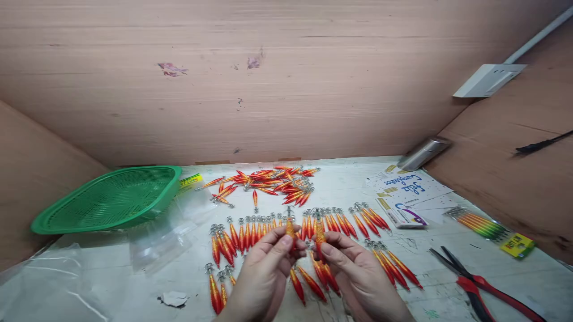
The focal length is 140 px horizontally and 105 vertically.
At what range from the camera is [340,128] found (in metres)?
0.441

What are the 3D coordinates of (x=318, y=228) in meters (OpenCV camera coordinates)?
(0.053, 0.129, 0.204)

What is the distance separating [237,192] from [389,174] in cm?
59.6

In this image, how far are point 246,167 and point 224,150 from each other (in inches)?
4.92

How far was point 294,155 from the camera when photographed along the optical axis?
1.734 feet

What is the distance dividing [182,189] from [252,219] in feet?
1.040

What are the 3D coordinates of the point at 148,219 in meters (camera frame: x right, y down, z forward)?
(-0.373, 0.213, 0.392)

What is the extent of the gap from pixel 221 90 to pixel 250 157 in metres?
0.278

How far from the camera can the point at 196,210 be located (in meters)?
0.433

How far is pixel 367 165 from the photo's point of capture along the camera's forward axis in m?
0.605

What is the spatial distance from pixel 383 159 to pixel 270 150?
0.518 meters

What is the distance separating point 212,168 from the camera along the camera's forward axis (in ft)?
1.855

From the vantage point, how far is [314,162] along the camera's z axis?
58.9cm

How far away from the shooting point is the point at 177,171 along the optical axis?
481 millimetres

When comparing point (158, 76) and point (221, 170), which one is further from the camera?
point (221, 170)

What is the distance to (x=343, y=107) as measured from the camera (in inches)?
15.20

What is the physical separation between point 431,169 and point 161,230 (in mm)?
949

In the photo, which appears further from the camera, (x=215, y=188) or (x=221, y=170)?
(x=221, y=170)

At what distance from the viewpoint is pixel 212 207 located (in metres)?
0.440

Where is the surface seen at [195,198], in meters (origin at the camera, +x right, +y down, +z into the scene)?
(-0.290, 0.164, 0.472)
